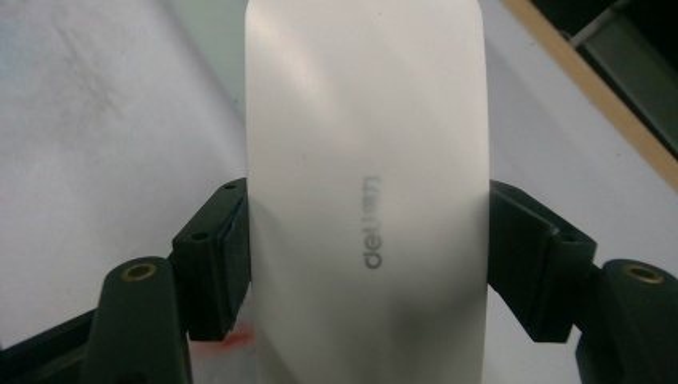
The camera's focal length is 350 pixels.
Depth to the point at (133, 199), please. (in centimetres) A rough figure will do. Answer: Approximately 16 centimetres.
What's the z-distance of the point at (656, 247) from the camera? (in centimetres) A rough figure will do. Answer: Approximately 27 centimetres.
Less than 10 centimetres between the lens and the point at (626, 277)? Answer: Yes.
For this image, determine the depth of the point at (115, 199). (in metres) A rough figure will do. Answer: Approximately 0.16 metres.
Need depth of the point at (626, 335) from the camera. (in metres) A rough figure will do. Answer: Approximately 0.05 metres.
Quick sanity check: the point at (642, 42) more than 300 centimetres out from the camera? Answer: No.
